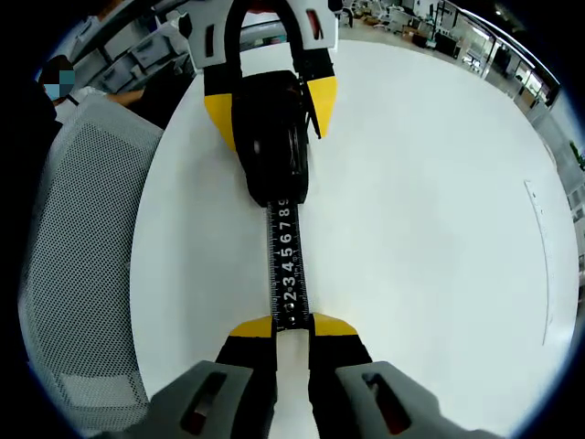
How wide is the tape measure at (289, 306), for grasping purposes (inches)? 0.9
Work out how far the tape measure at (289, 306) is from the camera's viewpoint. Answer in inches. 4.7
